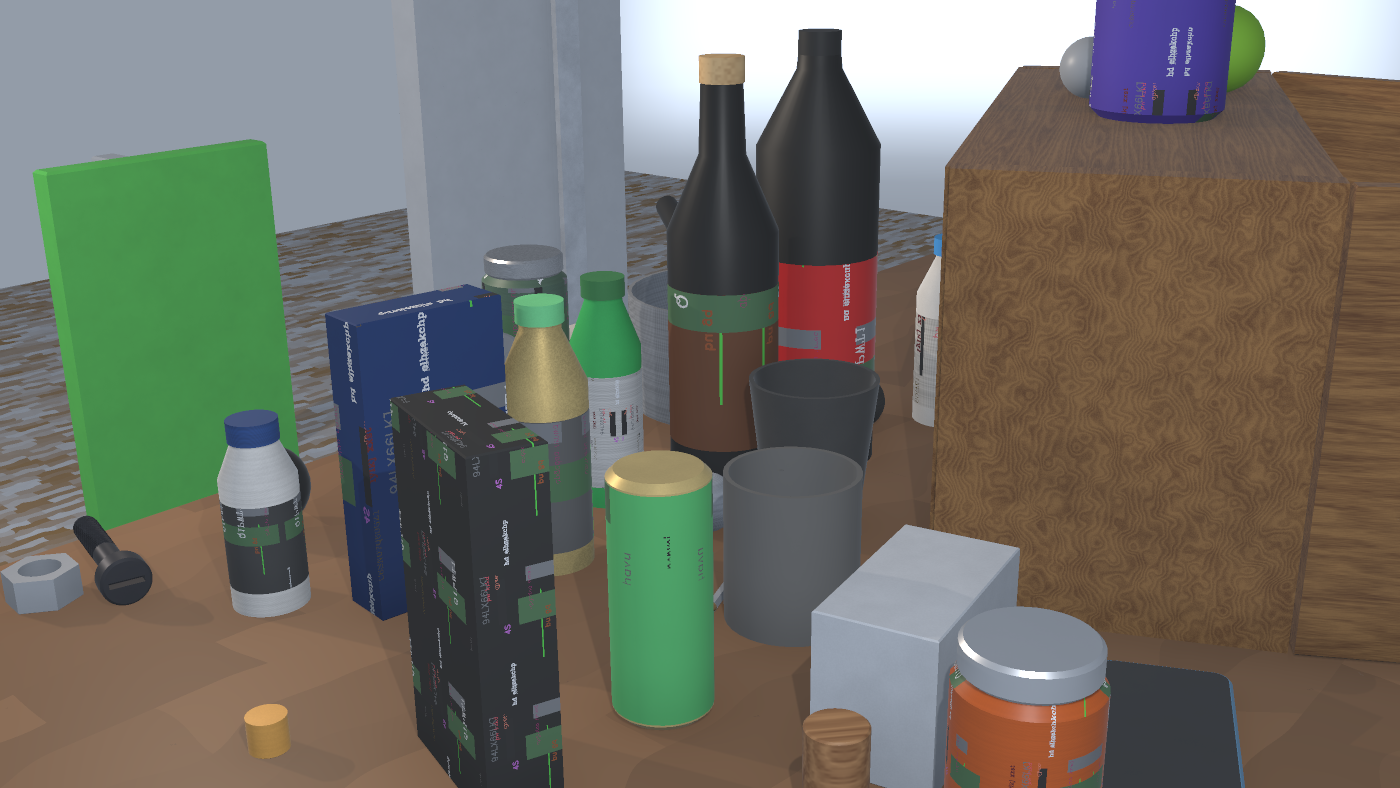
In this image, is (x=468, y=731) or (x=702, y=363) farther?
(x=702, y=363)

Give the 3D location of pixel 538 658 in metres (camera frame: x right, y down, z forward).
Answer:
(-0.072, 0.117, 0.647)

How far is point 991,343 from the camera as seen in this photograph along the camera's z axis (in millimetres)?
796

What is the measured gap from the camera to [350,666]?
31.55 inches

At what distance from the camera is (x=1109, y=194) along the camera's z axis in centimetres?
75.4

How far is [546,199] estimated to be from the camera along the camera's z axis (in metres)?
3.271

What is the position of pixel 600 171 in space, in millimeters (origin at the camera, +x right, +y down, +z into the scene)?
(-231, -516, 3383)

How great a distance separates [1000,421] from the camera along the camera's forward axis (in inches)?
31.82

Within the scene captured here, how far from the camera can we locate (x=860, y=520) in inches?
32.38

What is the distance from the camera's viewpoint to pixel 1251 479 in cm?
77.9

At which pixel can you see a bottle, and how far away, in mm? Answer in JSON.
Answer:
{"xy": [720, 279], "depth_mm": 956}

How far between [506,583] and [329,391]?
348.6 centimetres

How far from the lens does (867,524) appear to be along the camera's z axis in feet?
3.201

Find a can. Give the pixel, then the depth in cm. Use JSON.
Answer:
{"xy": [660, 588], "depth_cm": 70.7}

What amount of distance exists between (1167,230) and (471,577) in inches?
15.65

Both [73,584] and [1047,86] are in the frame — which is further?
[1047,86]

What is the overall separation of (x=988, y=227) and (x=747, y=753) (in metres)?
0.302

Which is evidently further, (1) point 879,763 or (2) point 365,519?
(2) point 365,519

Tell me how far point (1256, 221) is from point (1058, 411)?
14.2 cm
